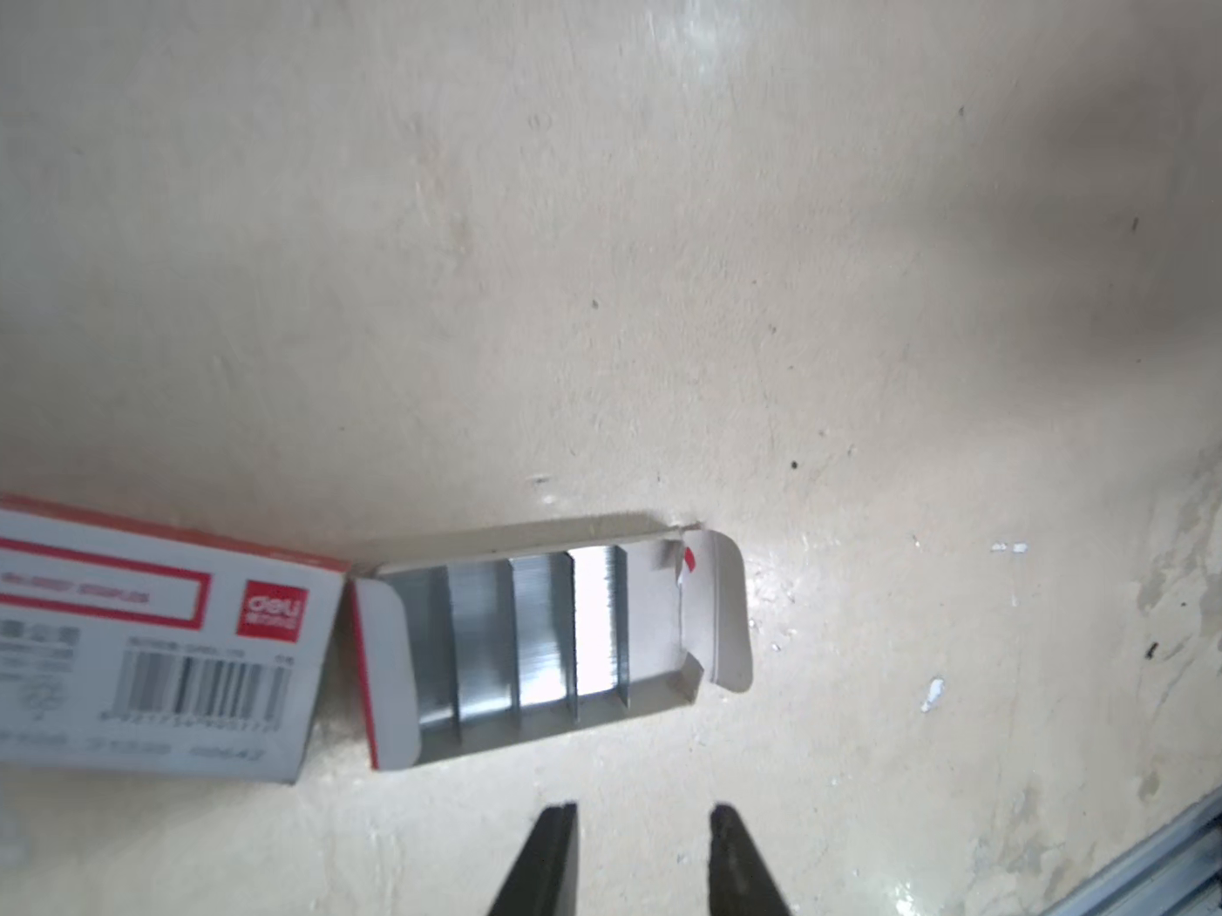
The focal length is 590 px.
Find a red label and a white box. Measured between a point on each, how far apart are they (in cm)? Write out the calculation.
Red label: at (274, 604), depth ≈ 10.6 cm
White box: at (47, 634), depth ≈ 9.5 cm
Gap in the image plane ≈ 3.0 cm
Depth gap = 10.6 − 9.5 = 1.1 cm
Total distance = √(gap in the image plane² + depth gap²) = √(3.0² + 1.1²) = 3.2 cm
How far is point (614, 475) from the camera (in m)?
0.136
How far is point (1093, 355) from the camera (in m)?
0.185
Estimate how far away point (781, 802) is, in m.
0.169
